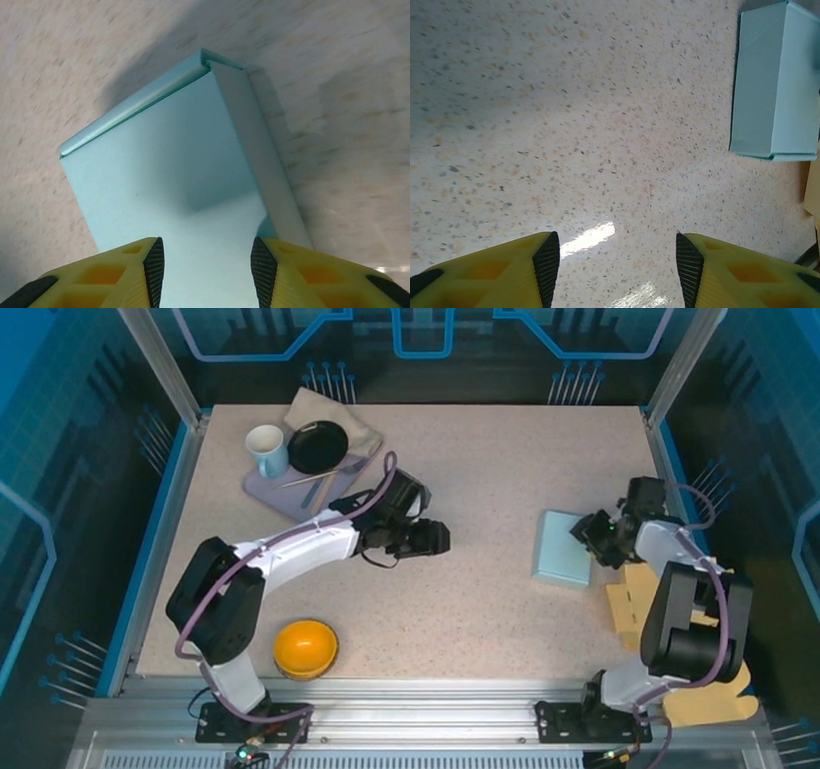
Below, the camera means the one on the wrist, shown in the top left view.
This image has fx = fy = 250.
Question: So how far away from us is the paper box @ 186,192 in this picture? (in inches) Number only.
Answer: 4.1

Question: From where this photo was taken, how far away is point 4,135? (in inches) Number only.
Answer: 9.8

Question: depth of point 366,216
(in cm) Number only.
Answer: 11.1

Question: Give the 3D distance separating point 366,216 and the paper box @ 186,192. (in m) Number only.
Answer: 0.081

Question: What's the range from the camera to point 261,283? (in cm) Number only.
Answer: 8.5

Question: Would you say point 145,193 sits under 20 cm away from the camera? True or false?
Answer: True.

